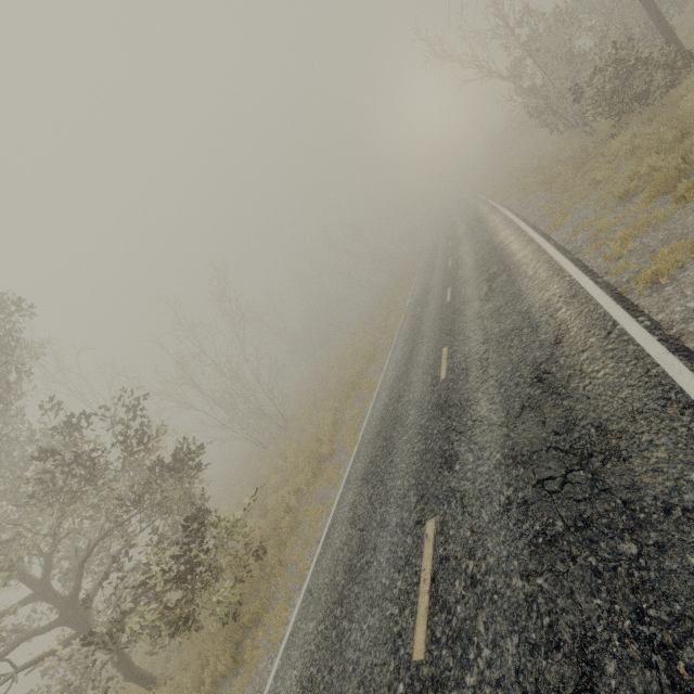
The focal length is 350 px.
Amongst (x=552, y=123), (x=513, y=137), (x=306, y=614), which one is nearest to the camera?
(x=306, y=614)

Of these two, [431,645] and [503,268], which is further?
[503,268]

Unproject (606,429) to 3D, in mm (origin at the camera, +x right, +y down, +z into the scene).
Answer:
(3064, 979, 4094)

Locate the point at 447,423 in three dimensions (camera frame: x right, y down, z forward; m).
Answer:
(2.02, 1.54, 7.00)

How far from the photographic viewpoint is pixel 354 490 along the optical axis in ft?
27.6

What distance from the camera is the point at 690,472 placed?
314 centimetres

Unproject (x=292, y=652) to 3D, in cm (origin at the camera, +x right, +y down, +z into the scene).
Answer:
(-93, 516, 587)

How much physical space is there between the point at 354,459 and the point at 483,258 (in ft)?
32.1

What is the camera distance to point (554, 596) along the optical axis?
10.6ft

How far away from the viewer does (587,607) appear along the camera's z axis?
2975mm

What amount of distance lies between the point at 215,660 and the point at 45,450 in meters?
6.01

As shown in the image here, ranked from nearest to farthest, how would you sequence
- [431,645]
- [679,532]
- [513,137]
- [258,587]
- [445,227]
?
[679,532], [431,645], [258,587], [445,227], [513,137]

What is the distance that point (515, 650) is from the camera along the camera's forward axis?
315cm

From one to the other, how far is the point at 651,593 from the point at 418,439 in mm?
4856

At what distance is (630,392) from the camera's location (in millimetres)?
4238

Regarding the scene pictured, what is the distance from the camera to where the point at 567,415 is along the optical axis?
4.71m

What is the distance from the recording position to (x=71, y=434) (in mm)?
8555

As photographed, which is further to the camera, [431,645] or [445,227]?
[445,227]

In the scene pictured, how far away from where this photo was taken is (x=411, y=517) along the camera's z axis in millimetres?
5734

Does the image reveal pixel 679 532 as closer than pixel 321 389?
Yes

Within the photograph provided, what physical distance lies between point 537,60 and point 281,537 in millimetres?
20674

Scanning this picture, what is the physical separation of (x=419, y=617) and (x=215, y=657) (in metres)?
6.69

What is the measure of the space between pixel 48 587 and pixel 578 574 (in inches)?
475
